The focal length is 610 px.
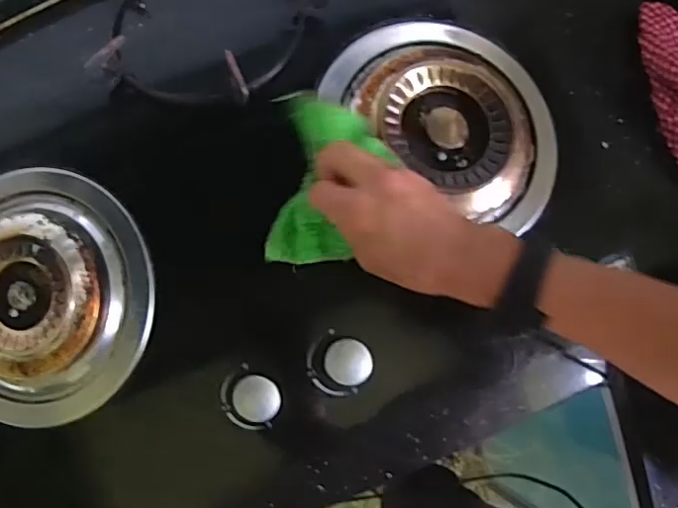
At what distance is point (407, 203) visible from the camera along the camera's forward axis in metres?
0.405

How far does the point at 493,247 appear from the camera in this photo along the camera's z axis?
39.3 centimetres

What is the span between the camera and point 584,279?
36.6 centimetres

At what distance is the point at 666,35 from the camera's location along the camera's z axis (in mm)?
572

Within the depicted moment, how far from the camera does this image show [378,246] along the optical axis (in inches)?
16.01
